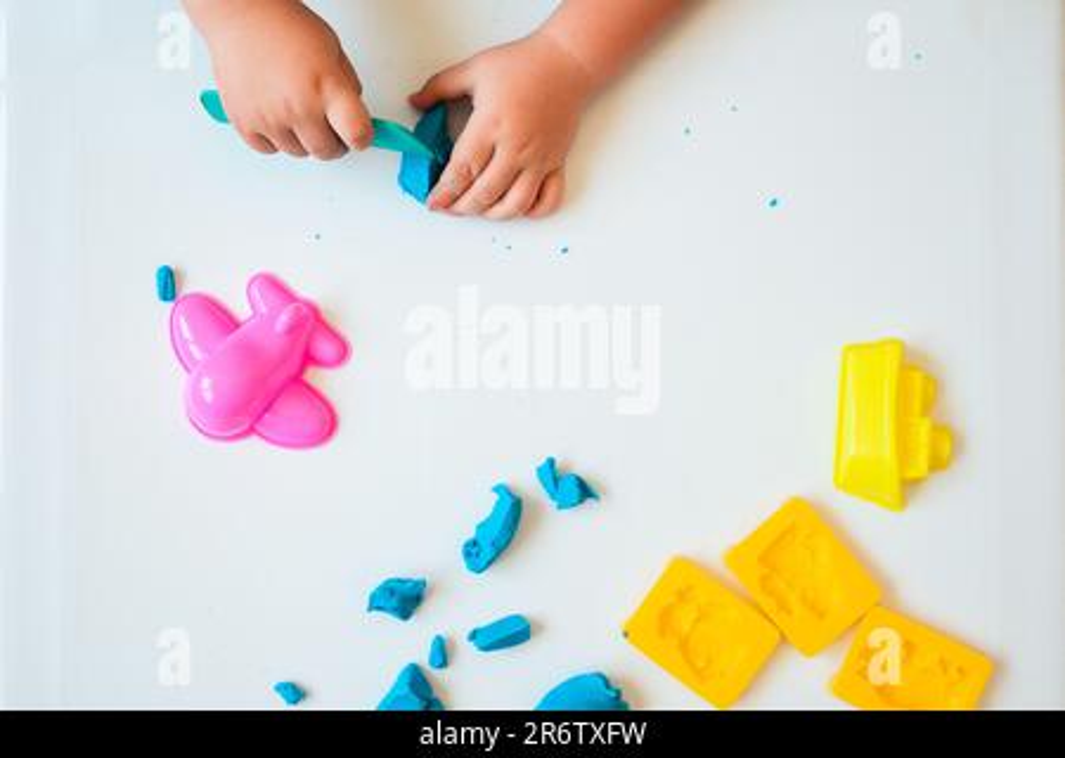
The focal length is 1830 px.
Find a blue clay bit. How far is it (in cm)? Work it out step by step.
Location: (424, 166)
Edges: (415, 197), (443, 103)
Apparent size = √((443 − 415)² + (197 − 103)²) = 98 px
Real size ≈ 4.3 cm
Distance = focal length × real size / apparent size = 1830 × 4.3 / 98 = 80.3 cm
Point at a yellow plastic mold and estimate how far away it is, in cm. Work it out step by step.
Location: (886, 425)
Edges: (881, 342), (891, 508)
Apparent size = √((891 − 881)² + (508 − 342)²) = 166 px
Real size ≈ 7.2 cm
Distance = focal length × real size / apparent size = 1830 × 7.2 / 166 = 79.4 cm
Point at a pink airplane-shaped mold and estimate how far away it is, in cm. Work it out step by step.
Location: (256, 365)
Edges: (178, 299), (334, 429)
Apparent size = √((334 − 178)² + (429 − 299)²) = 203 px
Real size ≈ 8.8 cm
Distance = focal length × real size / apparent size = 1830 × 8.8 / 203 = 79.3 cm
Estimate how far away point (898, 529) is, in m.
0.80
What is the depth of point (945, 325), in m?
0.81
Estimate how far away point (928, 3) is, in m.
0.82
